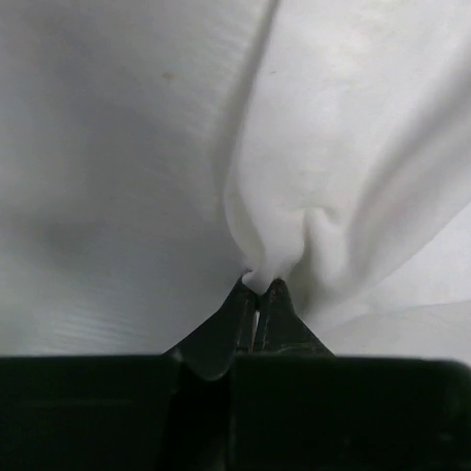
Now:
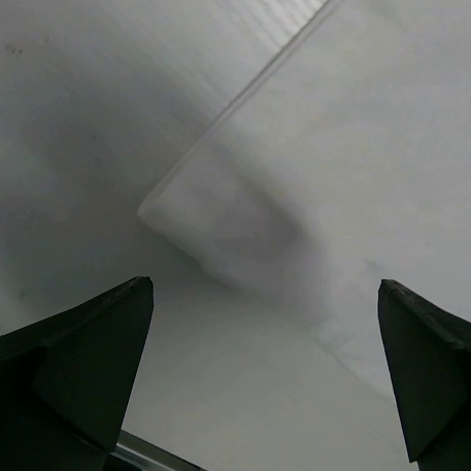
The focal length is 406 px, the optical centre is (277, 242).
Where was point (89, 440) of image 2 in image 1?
on the gripper
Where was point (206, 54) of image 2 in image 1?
out of view
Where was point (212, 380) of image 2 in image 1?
[159, 308]
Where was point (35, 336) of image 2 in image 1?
on the gripper
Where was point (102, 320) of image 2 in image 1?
on the gripper
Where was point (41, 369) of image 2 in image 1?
on the gripper
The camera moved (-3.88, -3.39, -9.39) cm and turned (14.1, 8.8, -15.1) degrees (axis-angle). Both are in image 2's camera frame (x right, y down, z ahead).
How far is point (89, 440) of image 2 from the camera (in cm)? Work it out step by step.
In image 1: it moves with the camera, so can't triangulate
Estimated depth ≈ 10.2 cm
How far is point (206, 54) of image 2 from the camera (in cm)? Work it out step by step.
In image 1: out of view, so can't triangulate
Estimated depth ≈ 15.3 cm
